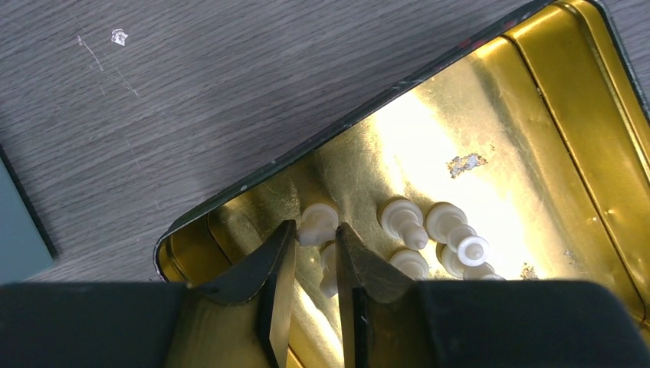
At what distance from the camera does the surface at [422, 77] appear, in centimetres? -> 10.3
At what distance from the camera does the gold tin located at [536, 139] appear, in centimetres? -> 15.3
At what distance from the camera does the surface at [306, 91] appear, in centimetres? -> 15.8
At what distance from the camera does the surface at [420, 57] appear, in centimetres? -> 15.3
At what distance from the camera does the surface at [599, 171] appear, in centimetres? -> 14.4
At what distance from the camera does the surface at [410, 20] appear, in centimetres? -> 15.0
